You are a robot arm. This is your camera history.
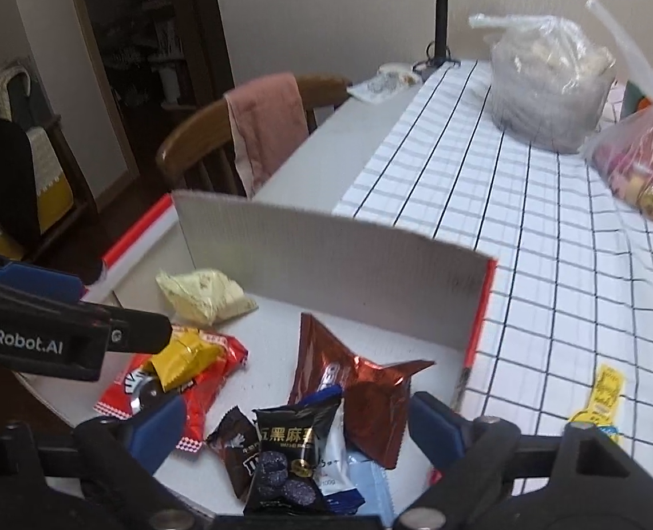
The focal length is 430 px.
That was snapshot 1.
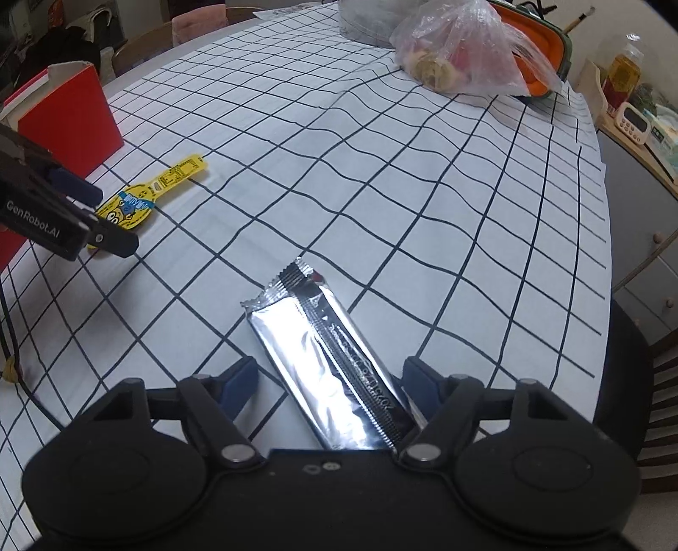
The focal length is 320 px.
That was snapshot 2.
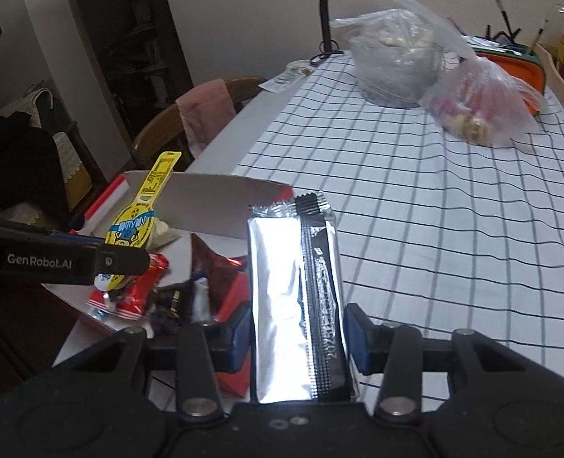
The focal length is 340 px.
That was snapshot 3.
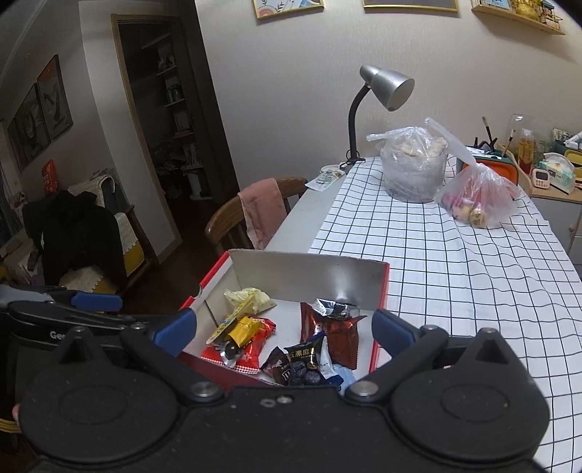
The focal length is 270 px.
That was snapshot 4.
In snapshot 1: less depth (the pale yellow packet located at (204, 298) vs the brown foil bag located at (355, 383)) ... the brown foil bag
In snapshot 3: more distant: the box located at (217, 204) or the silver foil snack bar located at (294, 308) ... the box
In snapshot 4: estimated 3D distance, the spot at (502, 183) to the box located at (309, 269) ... 52.1 centimeters
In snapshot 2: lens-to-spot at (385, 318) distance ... 18.1 centimeters
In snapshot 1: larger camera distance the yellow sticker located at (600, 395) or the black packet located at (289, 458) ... the yellow sticker
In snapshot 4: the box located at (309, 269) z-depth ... 43.9 centimeters
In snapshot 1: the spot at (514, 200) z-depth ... 50.0 centimeters
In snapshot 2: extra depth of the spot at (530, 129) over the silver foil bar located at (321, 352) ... 16.6 centimeters
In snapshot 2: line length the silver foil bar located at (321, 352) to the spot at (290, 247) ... 8.2 centimeters
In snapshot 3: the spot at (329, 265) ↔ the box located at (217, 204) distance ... 31.6 centimeters
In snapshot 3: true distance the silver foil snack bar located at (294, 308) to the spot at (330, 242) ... 3.4 centimeters
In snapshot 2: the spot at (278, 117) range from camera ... 28.4 centimeters
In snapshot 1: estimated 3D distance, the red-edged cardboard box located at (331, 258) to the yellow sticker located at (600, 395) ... 25.3 centimeters
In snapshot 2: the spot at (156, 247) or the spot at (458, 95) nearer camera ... the spot at (156, 247)
